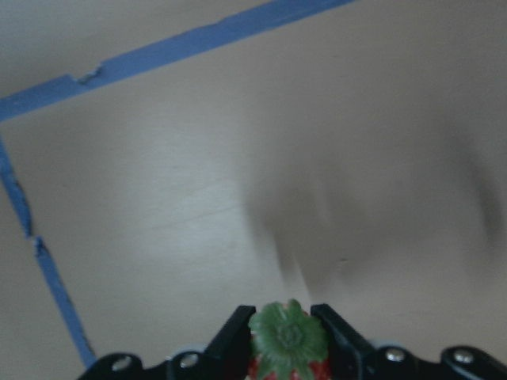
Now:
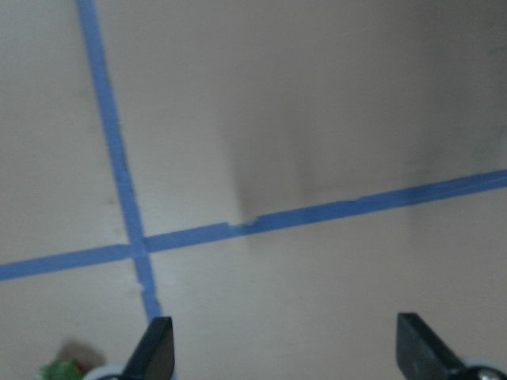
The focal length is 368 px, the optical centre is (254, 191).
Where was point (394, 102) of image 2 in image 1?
out of view
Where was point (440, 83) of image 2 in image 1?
out of view
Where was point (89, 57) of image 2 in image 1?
out of view
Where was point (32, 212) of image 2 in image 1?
out of view
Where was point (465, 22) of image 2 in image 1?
out of view
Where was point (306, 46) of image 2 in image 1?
out of view
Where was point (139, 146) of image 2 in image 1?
out of view
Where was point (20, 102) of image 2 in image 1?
out of view
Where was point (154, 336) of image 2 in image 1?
on the gripper
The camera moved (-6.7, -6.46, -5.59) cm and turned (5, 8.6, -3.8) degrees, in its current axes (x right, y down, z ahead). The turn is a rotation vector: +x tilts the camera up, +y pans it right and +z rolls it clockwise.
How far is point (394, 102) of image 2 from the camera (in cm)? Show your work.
Same point in image 1: out of view, so can't triangulate
Depth ≈ 20.5 cm
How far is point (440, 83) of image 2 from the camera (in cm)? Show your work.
Same point in image 1: out of view, so can't triangulate
Depth ≈ 20.3 cm
